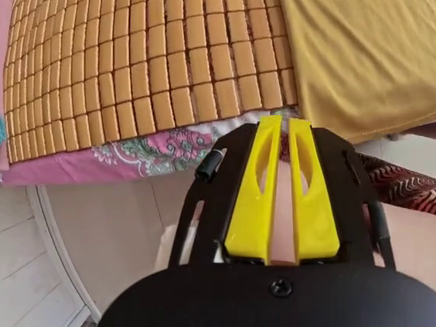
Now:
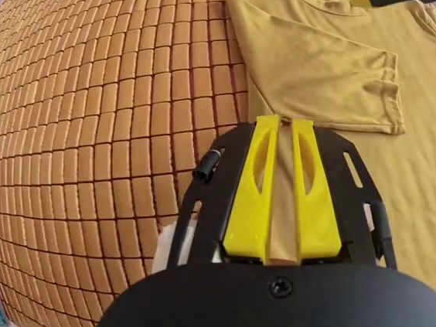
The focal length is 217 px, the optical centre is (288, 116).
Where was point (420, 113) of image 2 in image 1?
out of view
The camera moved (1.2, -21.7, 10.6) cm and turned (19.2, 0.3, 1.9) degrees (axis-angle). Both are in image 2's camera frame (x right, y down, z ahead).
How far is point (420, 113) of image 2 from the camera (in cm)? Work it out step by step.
Match in image 1: out of view, so can't triangulate
Depth by eye ~ 30.2 cm
